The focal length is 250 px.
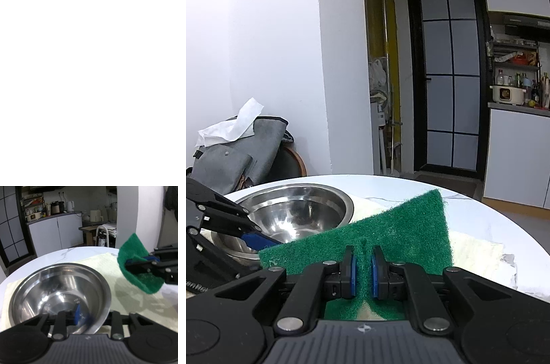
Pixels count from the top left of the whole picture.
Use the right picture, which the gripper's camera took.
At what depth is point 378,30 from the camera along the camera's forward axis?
187.5cm

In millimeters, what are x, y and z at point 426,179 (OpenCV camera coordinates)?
(535, -24, 2239)

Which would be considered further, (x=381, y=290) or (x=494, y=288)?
(x=381, y=290)

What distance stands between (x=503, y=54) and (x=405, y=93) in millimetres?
947

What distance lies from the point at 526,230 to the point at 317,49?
1567 millimetres

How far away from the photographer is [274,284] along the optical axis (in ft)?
0.24

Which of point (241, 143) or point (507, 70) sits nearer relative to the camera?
point (241, 143)

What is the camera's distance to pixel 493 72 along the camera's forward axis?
5.441ft

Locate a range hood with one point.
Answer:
(542,29)

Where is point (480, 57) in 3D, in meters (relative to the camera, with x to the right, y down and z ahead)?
(0.942, -1.059, 1.767)

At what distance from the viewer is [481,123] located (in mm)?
1976

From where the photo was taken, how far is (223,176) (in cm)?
57.7

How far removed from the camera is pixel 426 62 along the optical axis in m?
2.01

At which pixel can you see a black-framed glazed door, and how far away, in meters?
(448, 79), 1.982 meters

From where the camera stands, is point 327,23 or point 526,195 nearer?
point 327,23

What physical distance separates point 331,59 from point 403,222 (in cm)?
61.9

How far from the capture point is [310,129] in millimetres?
683

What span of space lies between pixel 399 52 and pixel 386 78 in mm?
299

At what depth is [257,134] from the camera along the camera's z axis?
2.107 feet
